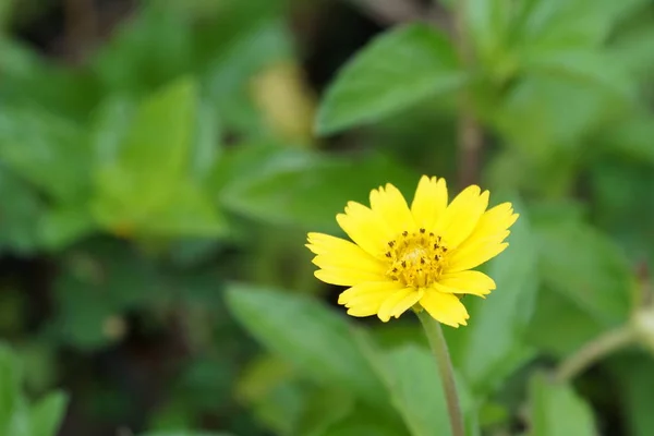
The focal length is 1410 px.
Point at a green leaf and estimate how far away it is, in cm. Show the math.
Position in the image: (500, 314)
Edge pixels: (476, 392), (520, 203)
Size in pixels = √((520 − 476)² + (392 − 203)²) = 194 px
True size ≈ 2.9 cm
Depth = focal length × true size ÷ size in pixels = 1410 × 2.9 ÷ 194 = 21.1 cm
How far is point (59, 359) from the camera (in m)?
0.276
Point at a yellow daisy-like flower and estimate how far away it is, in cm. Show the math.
Position in the image: (413, 252)
Edge pixels: (315, 271), (509, 232)
Size in pixels = √((509 − 315)² + (271 − 232)²) = 198 px
True size ≈ 2.4 cm
Depth = focal length × true size ÷ size in pixels = 1410 × 2.4 ÷ 198 = 17.1 cm
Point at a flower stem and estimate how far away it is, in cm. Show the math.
Position in the image: (593, 352)
Edge pixels: (556, 376), (631, 329)
Size in pixels = √((631 − 556)² + (376 − 329)²) = 89 px
True size ≈ 1.4 cm
Depth = focal length × true size ÷ size in pixels = 1410 × 1.4 ÷ 89 = 22.2 cm
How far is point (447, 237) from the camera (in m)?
0.171
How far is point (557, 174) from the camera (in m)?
0.275
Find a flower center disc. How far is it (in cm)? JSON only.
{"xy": [415, 258], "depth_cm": 16.8}
